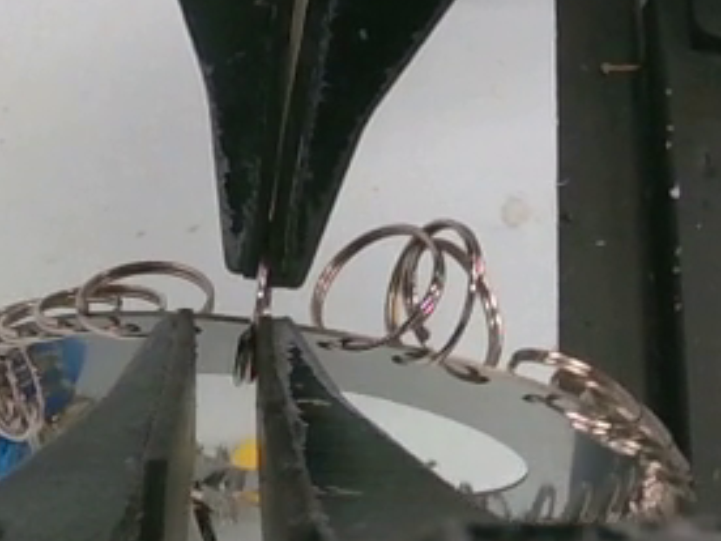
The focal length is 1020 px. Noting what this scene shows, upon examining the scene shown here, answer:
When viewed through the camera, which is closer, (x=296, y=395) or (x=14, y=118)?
(x=296, y=395)

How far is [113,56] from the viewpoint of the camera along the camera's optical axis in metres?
0.415

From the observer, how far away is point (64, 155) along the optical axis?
15.60 inches

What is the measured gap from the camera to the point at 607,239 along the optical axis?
0.401 metres

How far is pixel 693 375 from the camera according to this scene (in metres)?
0.374

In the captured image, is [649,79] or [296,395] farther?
[649,79]

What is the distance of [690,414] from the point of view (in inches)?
14.53

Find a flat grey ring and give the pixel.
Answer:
(539, 424)

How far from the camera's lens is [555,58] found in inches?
16.86

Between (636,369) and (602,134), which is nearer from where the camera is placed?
(636,369)

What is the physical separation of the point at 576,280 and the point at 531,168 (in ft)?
0.155

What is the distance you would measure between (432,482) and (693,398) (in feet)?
0.994

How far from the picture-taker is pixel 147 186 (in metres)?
0.392

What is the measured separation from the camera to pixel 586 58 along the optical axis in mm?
437

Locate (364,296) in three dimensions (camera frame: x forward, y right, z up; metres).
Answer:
(0.382, 0.001, -0.009)

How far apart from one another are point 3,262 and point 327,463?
0.315 metres

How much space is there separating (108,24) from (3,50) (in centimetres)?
4.6

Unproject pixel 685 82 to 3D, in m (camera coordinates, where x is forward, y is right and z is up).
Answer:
(0.420, 0.128, 0.075)
